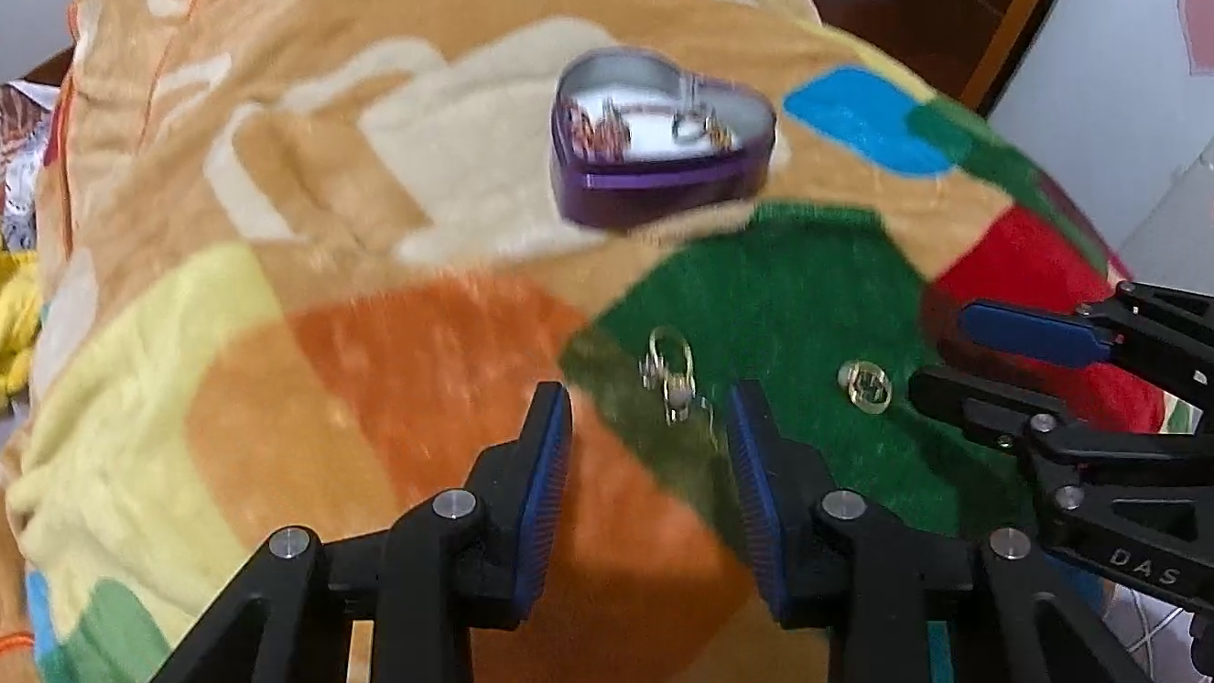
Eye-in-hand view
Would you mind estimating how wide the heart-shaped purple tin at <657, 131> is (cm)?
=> about 9.1 cm
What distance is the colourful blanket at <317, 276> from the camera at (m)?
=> about 0.158 m
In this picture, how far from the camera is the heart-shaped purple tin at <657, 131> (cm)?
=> about 24.7 cm
